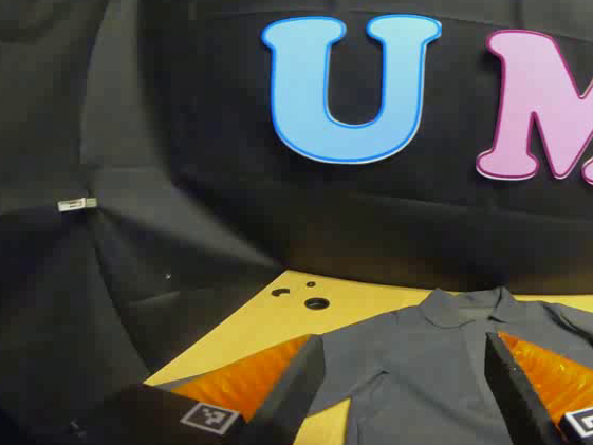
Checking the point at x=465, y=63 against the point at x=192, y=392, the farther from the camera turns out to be the point at x=465, y=63.
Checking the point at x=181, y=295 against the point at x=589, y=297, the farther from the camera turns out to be the point at x=181, y=295.
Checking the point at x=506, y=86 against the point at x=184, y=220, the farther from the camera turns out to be the point at x=184, y=220.
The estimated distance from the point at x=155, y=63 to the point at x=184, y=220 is 421 millimetres.
